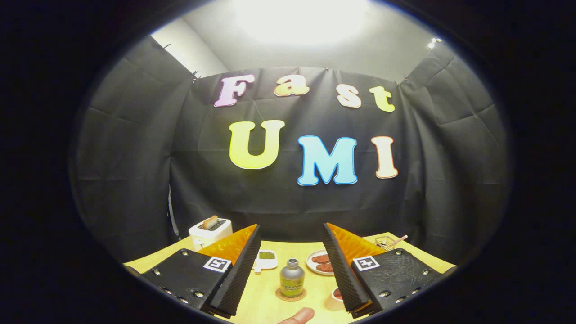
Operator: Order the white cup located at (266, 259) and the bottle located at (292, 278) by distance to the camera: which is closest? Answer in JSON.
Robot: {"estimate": "bottle"}
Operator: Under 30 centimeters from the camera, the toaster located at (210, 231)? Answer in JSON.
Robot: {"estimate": false}
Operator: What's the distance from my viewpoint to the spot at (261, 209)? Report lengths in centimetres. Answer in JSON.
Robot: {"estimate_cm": 74.4}
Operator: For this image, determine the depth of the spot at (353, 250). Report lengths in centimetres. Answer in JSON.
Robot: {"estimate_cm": 8.7}
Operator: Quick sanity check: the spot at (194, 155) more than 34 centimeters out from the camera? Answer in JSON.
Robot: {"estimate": true}
